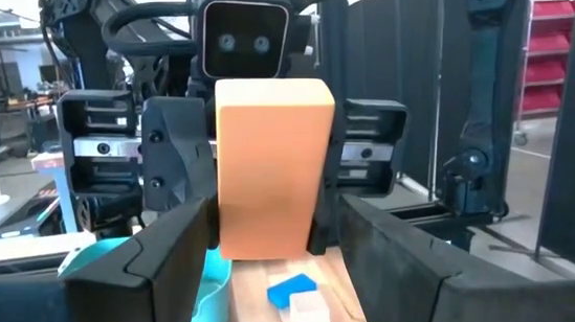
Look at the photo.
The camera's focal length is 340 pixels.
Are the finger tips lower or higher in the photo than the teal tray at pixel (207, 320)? higher
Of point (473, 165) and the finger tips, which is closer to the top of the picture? point (473, 165)
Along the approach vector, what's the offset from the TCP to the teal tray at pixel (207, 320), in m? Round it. 0.17
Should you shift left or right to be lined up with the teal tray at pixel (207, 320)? left
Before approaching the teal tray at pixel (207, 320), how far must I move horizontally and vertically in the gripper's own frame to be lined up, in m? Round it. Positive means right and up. [-0.05, -0.23]
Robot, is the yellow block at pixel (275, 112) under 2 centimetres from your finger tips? no
